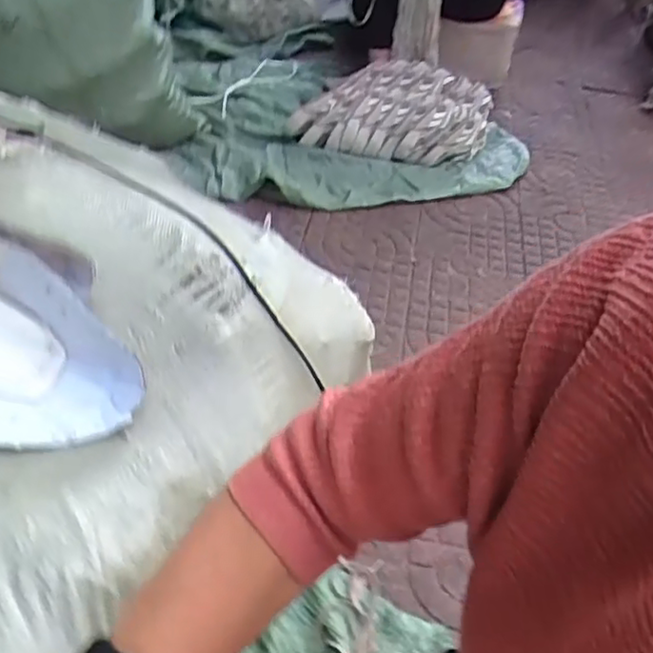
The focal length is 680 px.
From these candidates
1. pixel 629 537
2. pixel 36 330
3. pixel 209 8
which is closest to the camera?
pixel 629 537

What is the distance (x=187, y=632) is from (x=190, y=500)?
1.017 feet

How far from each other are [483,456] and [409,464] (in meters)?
0.046

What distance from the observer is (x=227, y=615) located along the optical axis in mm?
344

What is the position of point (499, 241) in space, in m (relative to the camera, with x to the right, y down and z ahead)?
(0.387, -0.191, 1.511)

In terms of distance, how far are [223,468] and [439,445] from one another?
400 mm

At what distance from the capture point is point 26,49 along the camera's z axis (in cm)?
129.0

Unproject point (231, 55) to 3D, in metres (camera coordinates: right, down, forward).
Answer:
(-0.283, -0.809, 2.016)

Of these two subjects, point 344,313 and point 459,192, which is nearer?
point 344,313

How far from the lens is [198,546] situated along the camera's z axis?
0.365 m

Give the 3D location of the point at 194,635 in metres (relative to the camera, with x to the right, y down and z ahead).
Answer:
(-0.066, 0.154, 0.336)

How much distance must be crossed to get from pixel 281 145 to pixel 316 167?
113mm

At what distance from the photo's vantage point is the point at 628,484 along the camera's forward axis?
237 mm

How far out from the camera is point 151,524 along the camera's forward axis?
0.605 m

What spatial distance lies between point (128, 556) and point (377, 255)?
993 mm

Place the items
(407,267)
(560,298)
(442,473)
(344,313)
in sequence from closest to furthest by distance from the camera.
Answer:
(560,298)
(442,473)
(344,313)
(407,267)

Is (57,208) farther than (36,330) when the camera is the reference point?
Yes

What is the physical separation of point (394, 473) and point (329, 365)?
0.489 m

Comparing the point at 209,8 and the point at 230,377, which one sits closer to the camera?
the point at 230,377

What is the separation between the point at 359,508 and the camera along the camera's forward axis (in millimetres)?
353

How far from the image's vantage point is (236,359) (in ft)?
2.363

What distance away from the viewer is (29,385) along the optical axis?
0.616 m

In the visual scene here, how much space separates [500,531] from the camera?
0.290m
